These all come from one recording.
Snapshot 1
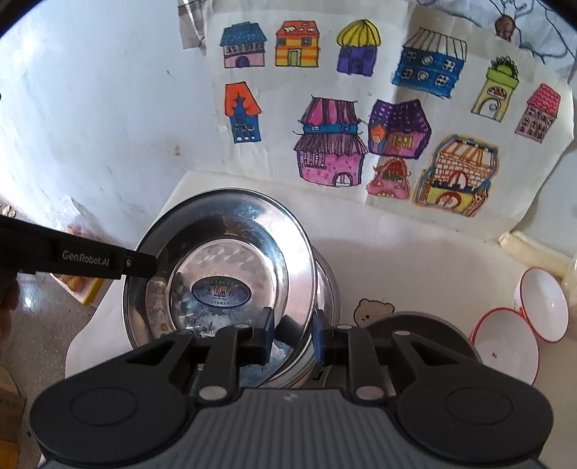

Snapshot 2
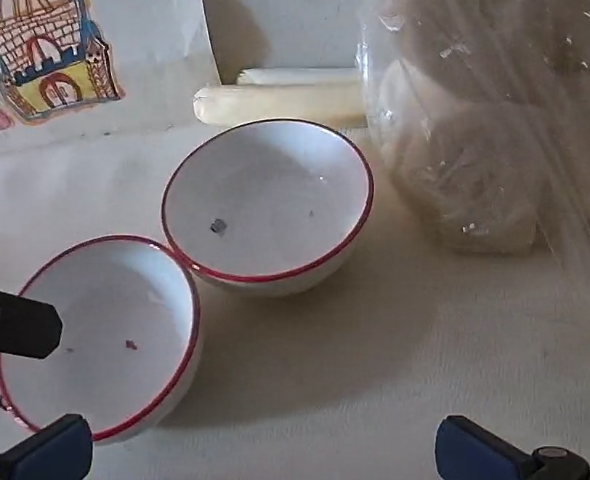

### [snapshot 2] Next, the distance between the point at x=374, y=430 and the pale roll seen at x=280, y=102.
The vector from the point at x=374, y=430 to the pale roll seen at x=280, y=102 has a length of 17.0 cm.

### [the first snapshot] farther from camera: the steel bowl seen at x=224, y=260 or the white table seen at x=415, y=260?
Given the steel bowl seen at x=224, y=260 and the white table seen at x=415, y=260, the farther one from the lens is the white table.

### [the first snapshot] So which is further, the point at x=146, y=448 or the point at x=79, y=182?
Depth comparison of the point at x=146, y=448 and the point at x=79, y=182: the farther is the point at x=79, y=182.

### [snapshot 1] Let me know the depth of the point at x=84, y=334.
The distance from the camera to the point at x=84, y=334 comes out to 22.2 cm.

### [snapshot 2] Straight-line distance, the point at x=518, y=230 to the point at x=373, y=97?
The 3D distance between the point at x=518, y=230 and the point at x=373, y=97 comes to 8.1 cm.

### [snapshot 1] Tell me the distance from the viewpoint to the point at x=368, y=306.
The point at x=368, y=306 appears at a camera distance of 23.7 cm.

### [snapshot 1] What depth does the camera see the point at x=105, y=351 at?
In camera coordinates, the point at x=105, y=351 has a depth of 21.5 cm.

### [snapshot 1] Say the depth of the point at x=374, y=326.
The range from the camera to the point at x=374, y=326 is 17.3 cm.

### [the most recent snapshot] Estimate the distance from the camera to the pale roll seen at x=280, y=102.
The range from the camera to the pale roll seen at x=280, y=102 is 27.5 cm.

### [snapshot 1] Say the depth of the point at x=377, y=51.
The estimated depth of the point at x=377, y=51 from the camera is 16.3 cm.

